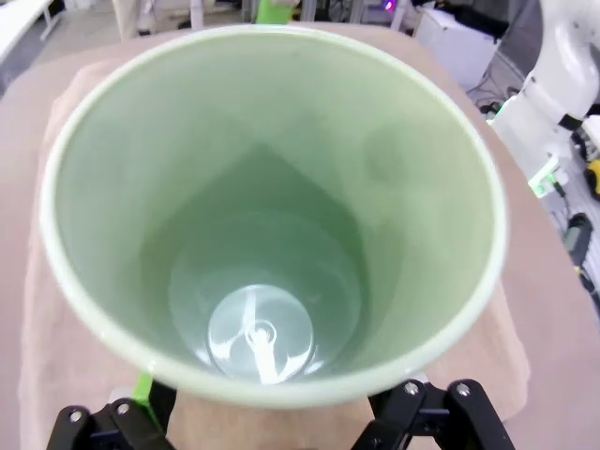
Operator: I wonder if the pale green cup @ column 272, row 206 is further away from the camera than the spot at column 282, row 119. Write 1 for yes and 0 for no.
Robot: 1
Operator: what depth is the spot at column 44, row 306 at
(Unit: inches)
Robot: 6.7
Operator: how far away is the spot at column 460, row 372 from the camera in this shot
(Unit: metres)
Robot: 0.182
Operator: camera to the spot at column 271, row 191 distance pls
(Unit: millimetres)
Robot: 141
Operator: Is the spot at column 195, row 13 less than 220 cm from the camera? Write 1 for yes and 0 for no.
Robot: 1
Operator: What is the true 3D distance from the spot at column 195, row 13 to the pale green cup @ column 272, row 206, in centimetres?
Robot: 162.7
